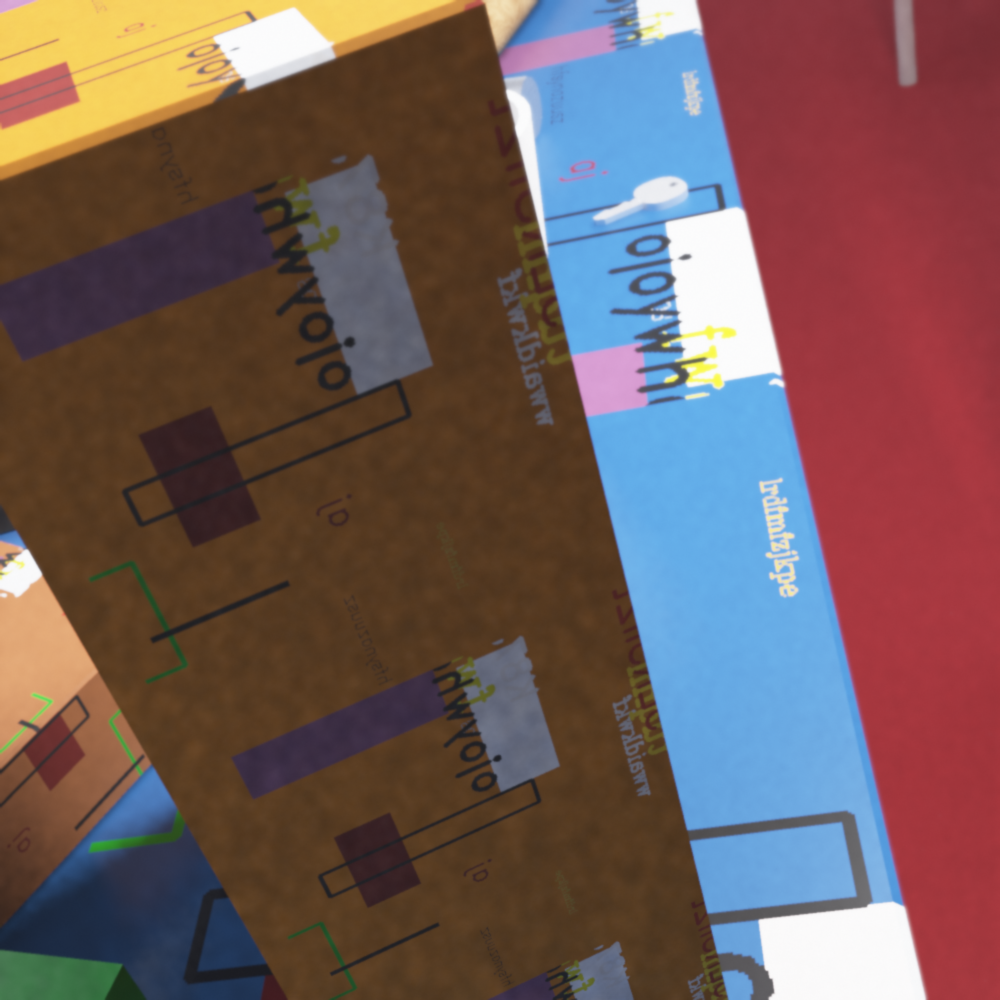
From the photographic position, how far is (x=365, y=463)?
136mm

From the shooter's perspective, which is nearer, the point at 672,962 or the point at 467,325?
the point at 467,325

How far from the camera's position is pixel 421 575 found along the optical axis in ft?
0.48

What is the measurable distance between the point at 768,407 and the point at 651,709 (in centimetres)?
26.8

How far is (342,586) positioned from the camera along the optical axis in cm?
14.3

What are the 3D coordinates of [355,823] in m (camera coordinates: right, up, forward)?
(-0.017, -0.037, 0.161)

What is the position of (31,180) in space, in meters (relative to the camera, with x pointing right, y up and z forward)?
(-0.038, 0.026, 0.112)

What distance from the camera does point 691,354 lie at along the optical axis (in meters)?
0.46

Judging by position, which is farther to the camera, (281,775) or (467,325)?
(281,775)

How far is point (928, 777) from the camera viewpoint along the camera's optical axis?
1232mm

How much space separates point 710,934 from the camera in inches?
7.70

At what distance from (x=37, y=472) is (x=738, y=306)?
1.225 ft

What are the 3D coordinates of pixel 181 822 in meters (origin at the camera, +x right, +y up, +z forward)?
(-0.079, -0.080, 0.345)

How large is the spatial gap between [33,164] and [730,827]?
234 mm

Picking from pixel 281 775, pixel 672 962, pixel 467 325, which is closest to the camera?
pixel 467 325

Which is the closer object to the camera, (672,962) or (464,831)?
(464,831)

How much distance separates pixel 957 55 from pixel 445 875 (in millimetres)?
2497

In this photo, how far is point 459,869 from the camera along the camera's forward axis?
17.1 cm

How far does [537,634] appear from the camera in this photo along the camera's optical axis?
6.11 inches

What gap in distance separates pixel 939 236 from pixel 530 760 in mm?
1922

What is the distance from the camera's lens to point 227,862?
0.16 metres

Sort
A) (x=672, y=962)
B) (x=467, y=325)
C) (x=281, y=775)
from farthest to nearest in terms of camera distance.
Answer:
(x=672, y=962) → (x=281, y=775) → (x=467, y=325)

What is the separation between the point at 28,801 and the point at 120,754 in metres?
0.03
